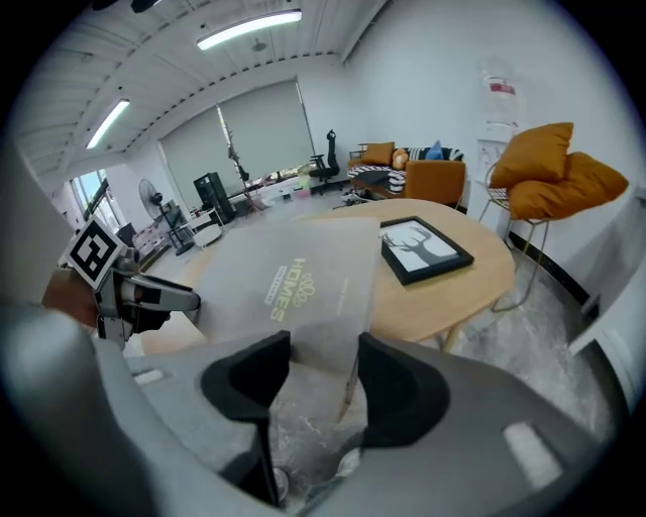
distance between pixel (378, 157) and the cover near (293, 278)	2.64 meters.
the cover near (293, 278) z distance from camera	0.12 meters.
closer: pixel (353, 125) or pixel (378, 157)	Pixel (378, 157).
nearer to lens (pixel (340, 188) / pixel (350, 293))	Pixel (350, 293).
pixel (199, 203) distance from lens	3.24 meters.
